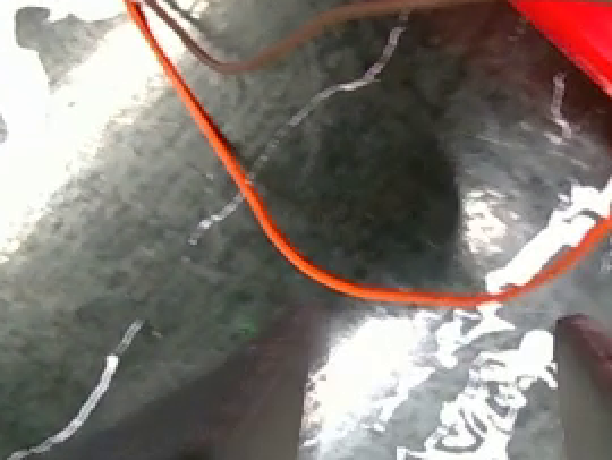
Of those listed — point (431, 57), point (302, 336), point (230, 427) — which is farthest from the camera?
point (431, 57)

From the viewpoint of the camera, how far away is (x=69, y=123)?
0.203 m

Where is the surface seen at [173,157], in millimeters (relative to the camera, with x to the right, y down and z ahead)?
(-29, -16, 204)

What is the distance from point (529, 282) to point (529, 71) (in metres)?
0.050

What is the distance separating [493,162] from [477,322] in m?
0.039

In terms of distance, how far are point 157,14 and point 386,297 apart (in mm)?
82

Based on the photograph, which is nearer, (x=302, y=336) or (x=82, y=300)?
(x=302, y=336)

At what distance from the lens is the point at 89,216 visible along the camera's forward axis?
0.208m

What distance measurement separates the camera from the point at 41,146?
205 millimetres

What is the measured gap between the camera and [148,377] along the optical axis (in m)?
0.216

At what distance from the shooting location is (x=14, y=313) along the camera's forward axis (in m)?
0.213

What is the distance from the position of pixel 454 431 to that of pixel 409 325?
0.030 m

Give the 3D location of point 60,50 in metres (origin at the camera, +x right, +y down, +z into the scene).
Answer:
(-0.052, -0.039, 0.200)

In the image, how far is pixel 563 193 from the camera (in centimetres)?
20.4

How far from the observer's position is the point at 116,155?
0.205 meters

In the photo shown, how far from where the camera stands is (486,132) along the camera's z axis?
0.201 meters

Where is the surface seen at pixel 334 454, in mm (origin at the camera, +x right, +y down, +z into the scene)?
(7, 55, 219)

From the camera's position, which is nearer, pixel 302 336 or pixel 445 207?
pixel 302 336

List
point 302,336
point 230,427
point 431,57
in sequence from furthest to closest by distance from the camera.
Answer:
point 431,57 → point 302,336 → point 230,427

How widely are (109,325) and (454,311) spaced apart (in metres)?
0.080

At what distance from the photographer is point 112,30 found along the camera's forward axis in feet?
0.652

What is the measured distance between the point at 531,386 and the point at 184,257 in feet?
0.293

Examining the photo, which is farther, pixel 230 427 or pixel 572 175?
pixel 572 175
